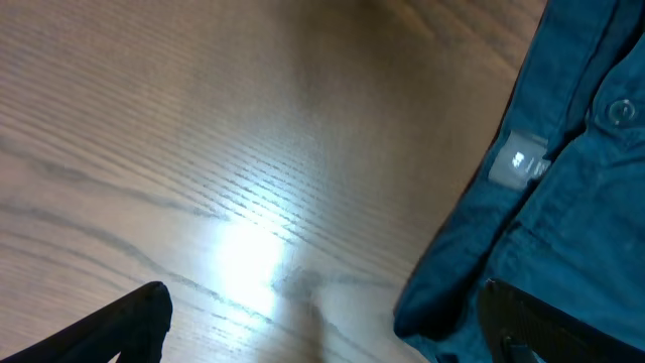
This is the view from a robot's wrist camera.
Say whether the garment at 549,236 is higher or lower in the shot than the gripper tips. In the shot, the garment at 549,236 appears higher than the gripper tips.
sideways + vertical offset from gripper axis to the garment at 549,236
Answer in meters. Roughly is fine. Shift 0.18 m right and 0.08 m down.
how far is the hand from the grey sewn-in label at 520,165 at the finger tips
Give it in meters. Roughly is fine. I estimate 0.21 m.
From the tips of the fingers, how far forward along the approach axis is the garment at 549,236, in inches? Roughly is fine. That'd be 6 in.
